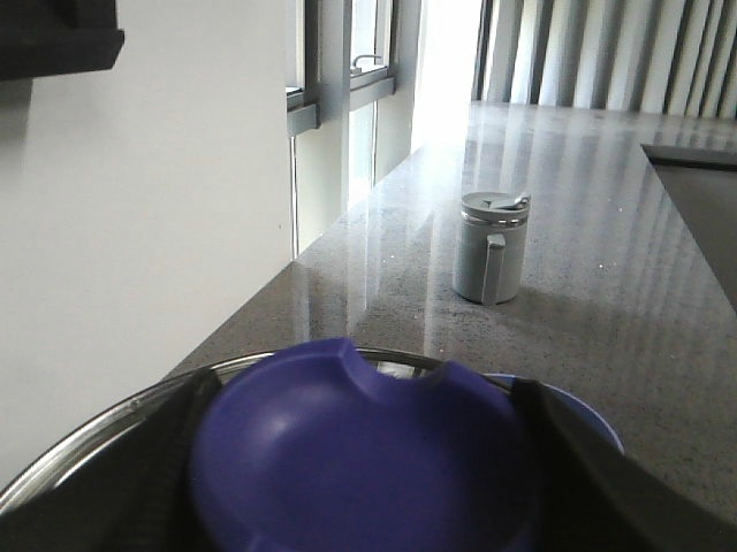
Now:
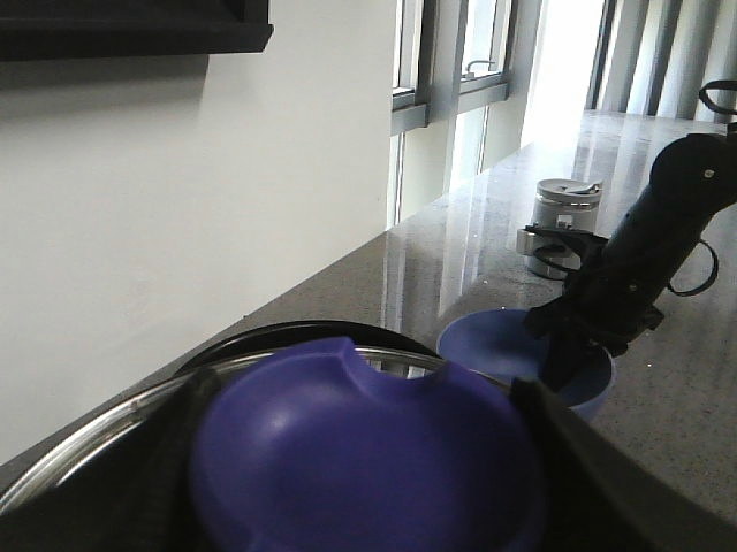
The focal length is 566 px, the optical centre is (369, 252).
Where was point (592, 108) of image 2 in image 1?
[478, 99]
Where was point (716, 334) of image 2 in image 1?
[665, 353]
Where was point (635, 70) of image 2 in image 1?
[516, 57]
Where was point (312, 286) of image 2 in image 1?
[211, 350]
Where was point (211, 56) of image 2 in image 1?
[35, 81]
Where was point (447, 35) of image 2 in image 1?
[332, 28]
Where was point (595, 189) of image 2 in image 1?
[524, 202]
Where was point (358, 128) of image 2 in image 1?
[250, 148]
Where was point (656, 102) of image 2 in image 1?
[538, 90]
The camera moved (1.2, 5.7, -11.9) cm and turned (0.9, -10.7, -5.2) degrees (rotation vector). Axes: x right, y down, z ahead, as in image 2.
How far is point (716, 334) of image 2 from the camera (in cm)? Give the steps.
In image 1: (665, 353)
Lens distortion: small
Corrected for the turn = (665, 353) rotated by (-0.9, 10.7, 5.2) degrees = (804, 411)
Disparity in x = 804 - 716 = 88 px
Pixels from centre = 804 - 369 = 435 px
Depth = (focal length * move right - pixels from centre * move ahead) / disparity = (566 * 1.2 - 435 * (-11.9)) / 88 = (679.2 - (-5176.5)) / 88 = 5855.7 / 88 = 66.5 cm
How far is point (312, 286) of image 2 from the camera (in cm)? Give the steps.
In image 1: (211, 350)
Lens distortion: small
Corrected for the turn = (211, 350) rotated by (-0.9, 10.7, 5.2) degrees = (312, 346)
Disparity in y = 346 - 286 = 60 px
Pixels from centre = 346 - 252 = 94 px
Depth = (focal length * move down - pixels from centre * move ahead) / disparity = (566 * 5.7 - 94 * (-11.9)) / 60 = (3226.2 - (-1118.6)) / 60 = 4344.8 / 60 = 72.4 cm
